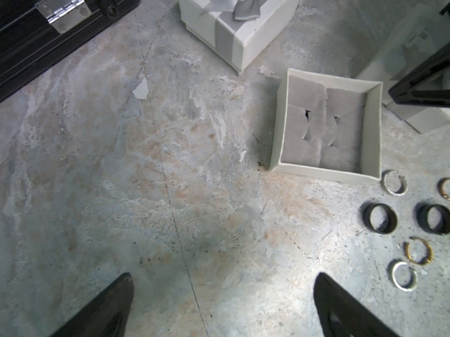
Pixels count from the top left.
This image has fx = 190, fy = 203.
The distance from the fingertips to the open box seen at (324, 174) is 11 cm.
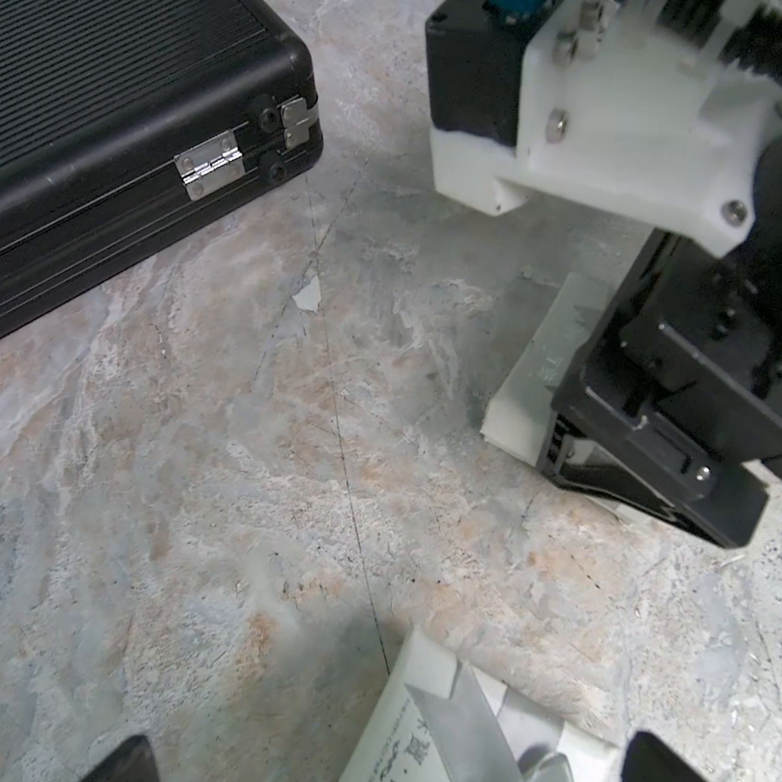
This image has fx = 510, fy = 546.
The distance from the fingertips to the grey bow seen at (490, 781) is 7 cm.
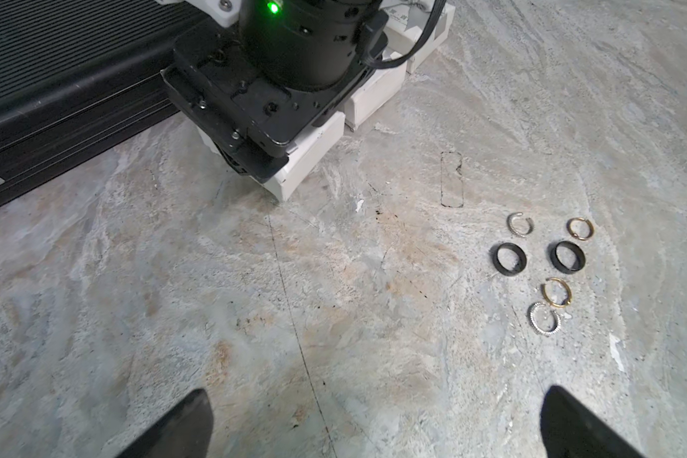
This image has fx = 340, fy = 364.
The distance from the fingertips to the black hinged case seen at (31, 56) is 34 cm.
